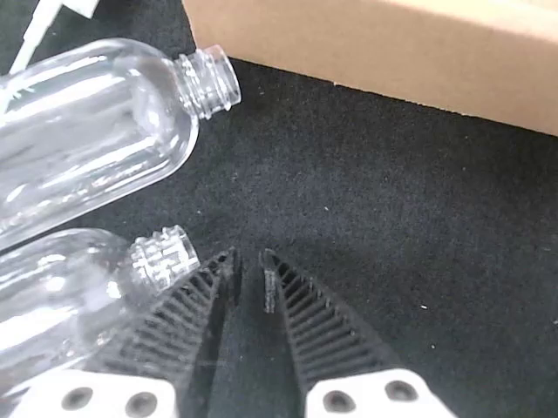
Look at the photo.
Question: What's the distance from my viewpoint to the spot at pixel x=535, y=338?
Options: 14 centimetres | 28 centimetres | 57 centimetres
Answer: 14 centimetres

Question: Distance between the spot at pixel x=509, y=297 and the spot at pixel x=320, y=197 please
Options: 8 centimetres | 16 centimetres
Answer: 8 centimetres

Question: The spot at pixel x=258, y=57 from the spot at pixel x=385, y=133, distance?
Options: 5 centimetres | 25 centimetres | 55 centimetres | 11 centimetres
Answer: 5 centimetres

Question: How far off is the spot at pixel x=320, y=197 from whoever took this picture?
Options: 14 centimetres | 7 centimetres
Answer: 14 centimetres

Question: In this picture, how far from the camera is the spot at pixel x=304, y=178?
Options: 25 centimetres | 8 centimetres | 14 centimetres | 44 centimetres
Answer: 14 centimetres

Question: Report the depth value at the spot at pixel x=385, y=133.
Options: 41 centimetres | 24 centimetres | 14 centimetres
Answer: 14 centimetres

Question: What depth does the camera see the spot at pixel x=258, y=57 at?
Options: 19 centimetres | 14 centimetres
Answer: 14 centimetres

